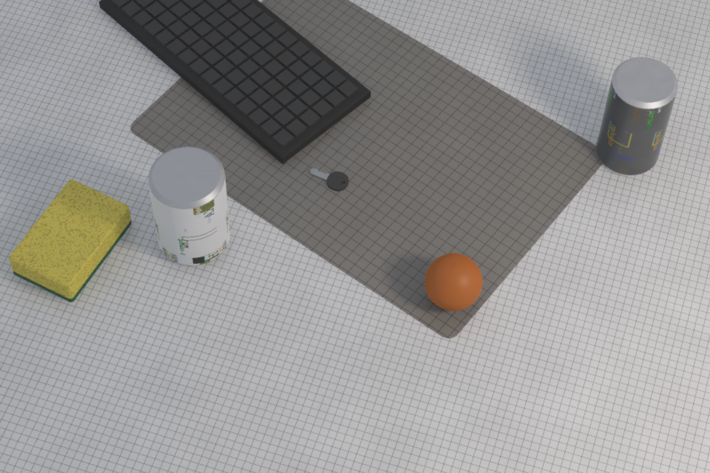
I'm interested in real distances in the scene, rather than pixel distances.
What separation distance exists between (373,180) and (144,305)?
10.85 inches

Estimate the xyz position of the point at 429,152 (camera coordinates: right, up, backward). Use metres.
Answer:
(0.079, 0.089, -1.728)

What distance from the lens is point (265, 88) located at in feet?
5.746

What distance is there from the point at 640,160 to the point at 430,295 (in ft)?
0.905

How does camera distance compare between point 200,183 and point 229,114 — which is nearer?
point 200,183

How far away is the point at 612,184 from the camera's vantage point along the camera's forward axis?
5.608 ft

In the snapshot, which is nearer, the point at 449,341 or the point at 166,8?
the point at 449,341

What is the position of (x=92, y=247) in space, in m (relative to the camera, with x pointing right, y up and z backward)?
(-0.261, -0.011, -1.619)

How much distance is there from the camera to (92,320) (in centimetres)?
161.0

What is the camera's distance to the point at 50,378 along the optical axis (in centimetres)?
157.4

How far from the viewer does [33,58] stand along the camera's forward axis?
70.57 inches

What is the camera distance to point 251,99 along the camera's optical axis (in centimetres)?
174.7

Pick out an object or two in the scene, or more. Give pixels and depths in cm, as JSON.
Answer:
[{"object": "sponge", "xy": [70, 240], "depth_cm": 162.4}, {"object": "ball", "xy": [453, 281], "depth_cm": 157.8}]

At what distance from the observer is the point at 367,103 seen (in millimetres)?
1763

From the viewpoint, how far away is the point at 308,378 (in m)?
1.577

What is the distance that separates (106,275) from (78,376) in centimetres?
11.7

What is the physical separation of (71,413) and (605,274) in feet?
1.794
